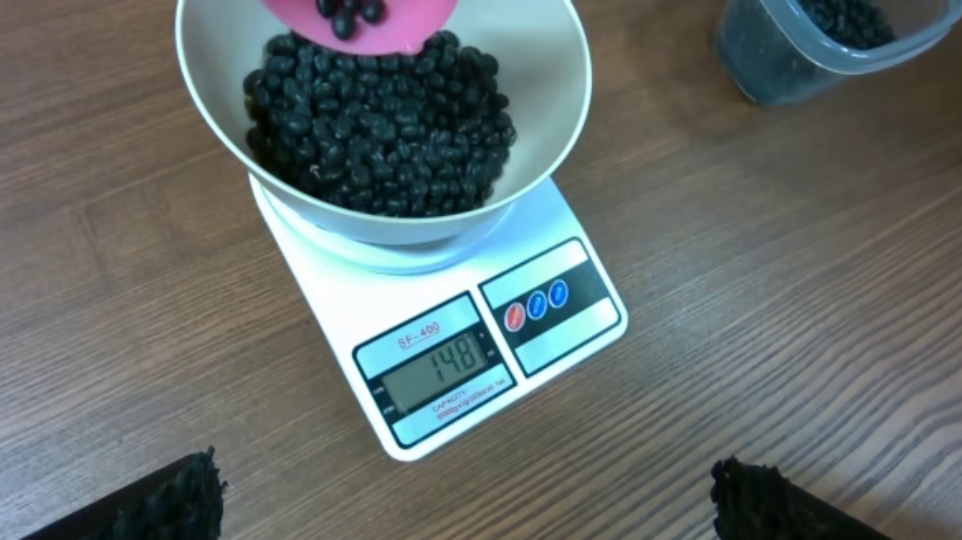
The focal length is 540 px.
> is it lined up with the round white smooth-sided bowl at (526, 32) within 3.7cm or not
No.
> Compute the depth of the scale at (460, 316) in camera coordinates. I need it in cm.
27.5
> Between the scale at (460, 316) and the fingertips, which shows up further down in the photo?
The fingertips.
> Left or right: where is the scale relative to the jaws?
left
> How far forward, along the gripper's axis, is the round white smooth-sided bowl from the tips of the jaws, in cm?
23.0
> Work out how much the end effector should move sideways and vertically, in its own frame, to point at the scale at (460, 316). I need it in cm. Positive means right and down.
(-1.1, 5.7)
